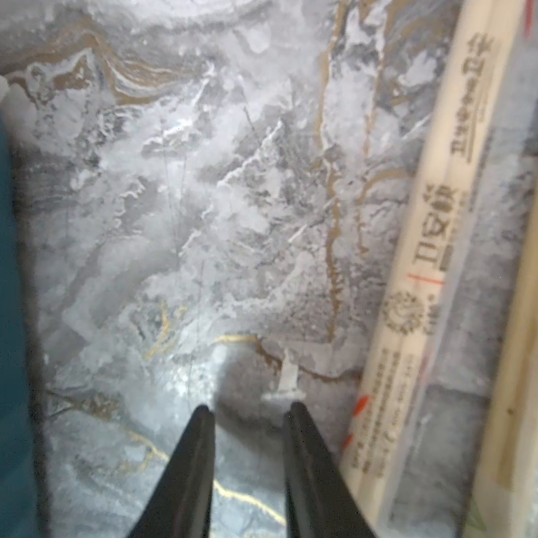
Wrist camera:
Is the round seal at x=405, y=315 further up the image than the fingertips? Yes.
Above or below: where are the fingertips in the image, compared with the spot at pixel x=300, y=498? The fingertips appear above the spot at pixel x=300, y=498 in the image.
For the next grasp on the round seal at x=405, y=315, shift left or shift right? Right, as far as I can tell.
